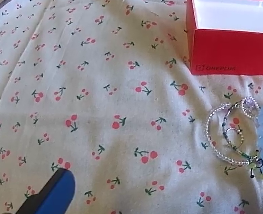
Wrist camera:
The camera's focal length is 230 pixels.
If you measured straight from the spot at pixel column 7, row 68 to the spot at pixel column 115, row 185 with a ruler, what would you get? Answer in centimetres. approx. 24.3 centimetres
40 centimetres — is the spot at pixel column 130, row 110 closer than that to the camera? yep
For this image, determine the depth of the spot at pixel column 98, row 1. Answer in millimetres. approx. 307 millimetres
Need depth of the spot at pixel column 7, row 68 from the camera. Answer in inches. approx. 11.6 inches
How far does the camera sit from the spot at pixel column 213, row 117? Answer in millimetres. approx. 194 millimetres
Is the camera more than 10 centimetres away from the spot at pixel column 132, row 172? yep
